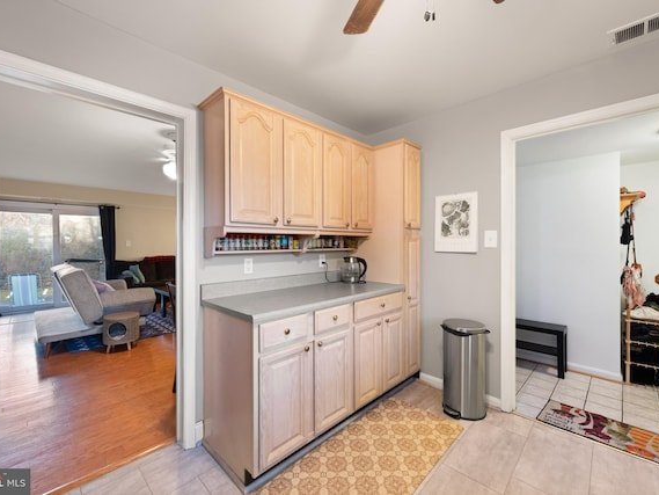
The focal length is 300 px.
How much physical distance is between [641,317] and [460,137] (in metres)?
2.48

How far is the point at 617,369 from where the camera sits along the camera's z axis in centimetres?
307

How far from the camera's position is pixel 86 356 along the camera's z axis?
11.9ft

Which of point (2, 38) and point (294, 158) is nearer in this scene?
point (2, 38)

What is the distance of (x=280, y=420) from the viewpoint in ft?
5.68

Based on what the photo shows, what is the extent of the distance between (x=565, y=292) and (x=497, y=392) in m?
1.67

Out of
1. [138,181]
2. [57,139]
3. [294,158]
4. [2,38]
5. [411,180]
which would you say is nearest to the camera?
[2,38]

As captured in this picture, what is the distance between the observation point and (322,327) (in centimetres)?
196

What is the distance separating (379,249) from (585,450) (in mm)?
1978

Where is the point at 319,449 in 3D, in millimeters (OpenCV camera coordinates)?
(-72, 1317, 1952)

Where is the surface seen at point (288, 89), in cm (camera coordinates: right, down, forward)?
(-33, -126, 238)

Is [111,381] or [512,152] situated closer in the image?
[512,152]

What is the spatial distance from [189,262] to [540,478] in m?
2.47

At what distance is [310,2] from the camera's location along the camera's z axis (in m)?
1.53

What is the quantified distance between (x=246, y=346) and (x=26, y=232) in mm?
6696

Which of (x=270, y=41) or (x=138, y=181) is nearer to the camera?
(x=270, y=41)

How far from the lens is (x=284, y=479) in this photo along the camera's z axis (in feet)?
5.59

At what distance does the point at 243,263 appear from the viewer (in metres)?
2.27

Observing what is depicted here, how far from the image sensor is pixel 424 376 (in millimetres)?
2938

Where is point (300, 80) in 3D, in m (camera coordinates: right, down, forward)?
(-0.22, -1.25, 2.24)

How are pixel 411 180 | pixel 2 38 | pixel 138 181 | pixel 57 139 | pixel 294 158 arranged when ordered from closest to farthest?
pixel 2 38, pixel 294 158, pixel 411 180, pixel 57 139, pixel 138 181

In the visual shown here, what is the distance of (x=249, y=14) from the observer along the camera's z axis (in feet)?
5.27

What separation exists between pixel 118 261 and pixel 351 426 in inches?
256
